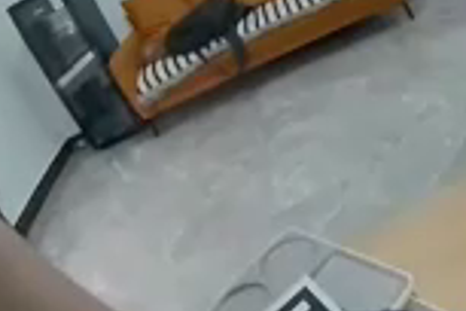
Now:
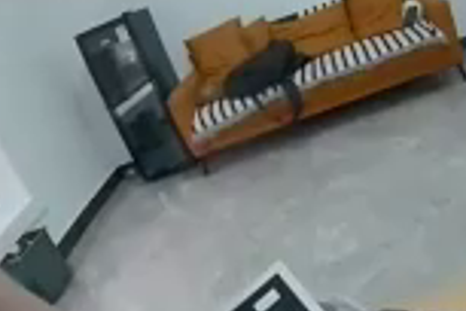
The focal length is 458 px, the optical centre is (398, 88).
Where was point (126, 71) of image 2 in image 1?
[64, 42]
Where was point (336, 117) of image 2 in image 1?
[283, 65]
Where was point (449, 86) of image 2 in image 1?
[395, 25]
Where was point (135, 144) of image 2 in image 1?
[81, 115]
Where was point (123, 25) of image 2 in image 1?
out of view
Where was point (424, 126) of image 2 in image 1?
[373, 66]
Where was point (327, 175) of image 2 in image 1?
[279, 123]
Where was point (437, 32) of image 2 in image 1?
out of view
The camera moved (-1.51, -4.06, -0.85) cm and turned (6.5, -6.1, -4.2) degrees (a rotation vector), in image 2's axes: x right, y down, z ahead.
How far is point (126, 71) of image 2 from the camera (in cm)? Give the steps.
Same point in image 1: (64, 42)
Lens distortion: too large to triangulate
Depth ≈ 269.7 cm
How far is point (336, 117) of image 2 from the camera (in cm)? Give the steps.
Same point in image 1: (283, 65)
Lens distortion: small
With the camera's turn undone = (283, 65) rotated by (-6.5, 6.1, 4.2) degrees = (334, 111)
Parallax in y = 111 - 117 = -6 px, too small to triangulate
Depth ≈ 300.2 cm
